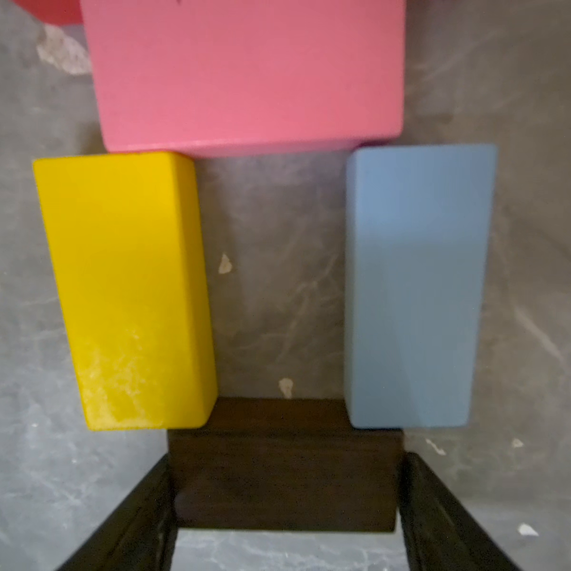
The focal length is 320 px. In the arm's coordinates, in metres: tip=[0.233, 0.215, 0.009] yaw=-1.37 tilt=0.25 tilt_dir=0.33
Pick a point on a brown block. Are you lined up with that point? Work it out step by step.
Brown block: pixel (282, 493)
Spot straight below the gripper: (285, 470)
Offset right in the image ≈ 0.000 m
Offset up in the image ≈ 0.004 m
Image right, in the arm's axes = (cos(yaw), sin(yaw)) = (cos(-1.37), sin(-1.37)) = (0.199, -0.980)
Image up, in the arm's axes = (-sin(yaw), cos(yaw)) = (0.980, 0.199)
Move = offset right · image right + offset up · image up = 0.000 · (0.199, -0.980) + 0.004 · (0.980, 0.199) = (0.004, 0.001) m
Target = tip + move = (0.233, 0.215) + (0.004, 0.001) = (0.237, 0.216) m
Distance to move = √(0.004² + 0.001²) = 0.004 m
Lined up (within 0.02 m)? 0.004 < 0.02, so yes
